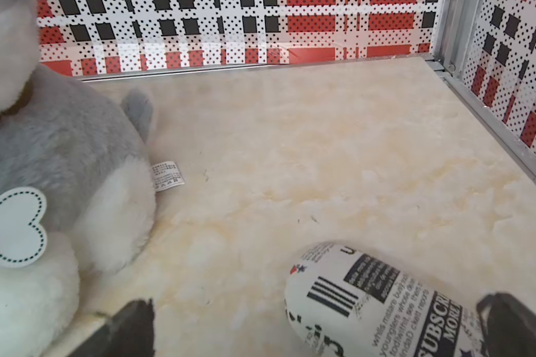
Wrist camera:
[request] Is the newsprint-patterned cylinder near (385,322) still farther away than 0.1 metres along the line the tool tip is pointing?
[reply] No.
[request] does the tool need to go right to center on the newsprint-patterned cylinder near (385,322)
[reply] Yes.
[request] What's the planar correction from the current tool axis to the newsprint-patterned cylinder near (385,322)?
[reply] Right by 0.032 metres, down by 0.065 metres.
